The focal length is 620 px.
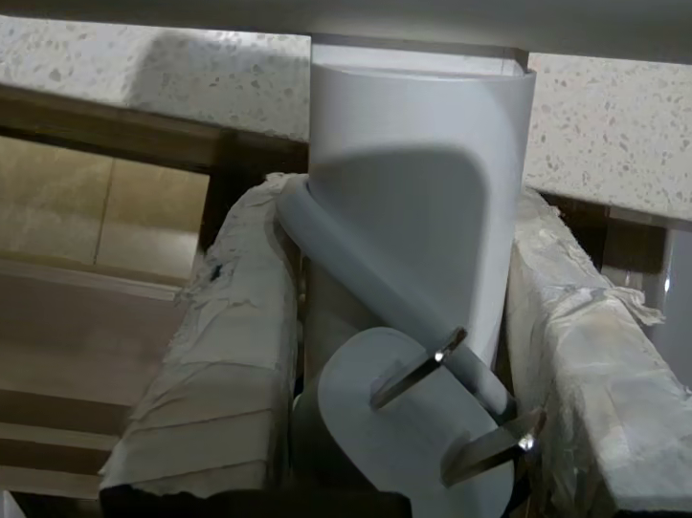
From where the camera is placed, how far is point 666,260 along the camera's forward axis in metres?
0.609

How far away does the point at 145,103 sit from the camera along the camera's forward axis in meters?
0.298

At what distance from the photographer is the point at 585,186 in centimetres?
34.4

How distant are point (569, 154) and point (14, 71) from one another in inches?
11.25

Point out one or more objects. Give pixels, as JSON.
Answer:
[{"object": "plug", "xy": [398, 451]}, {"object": "white hair dryer", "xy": [417, 176]}, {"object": "drawer", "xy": [17, 309]}]

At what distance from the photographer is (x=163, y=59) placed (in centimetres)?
29.7

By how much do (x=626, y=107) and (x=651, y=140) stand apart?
2.4cm

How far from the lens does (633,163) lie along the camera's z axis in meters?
0.346

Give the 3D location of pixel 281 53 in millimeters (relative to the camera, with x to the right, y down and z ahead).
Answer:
(-32, -103, 307)

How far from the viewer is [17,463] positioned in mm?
645

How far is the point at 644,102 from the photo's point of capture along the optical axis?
34.5 centimetres

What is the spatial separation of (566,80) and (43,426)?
0.683 m

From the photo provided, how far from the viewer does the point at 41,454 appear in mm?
670

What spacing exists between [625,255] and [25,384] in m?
0.741

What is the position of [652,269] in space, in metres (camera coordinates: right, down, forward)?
(0.300, 0.010, 0.605)
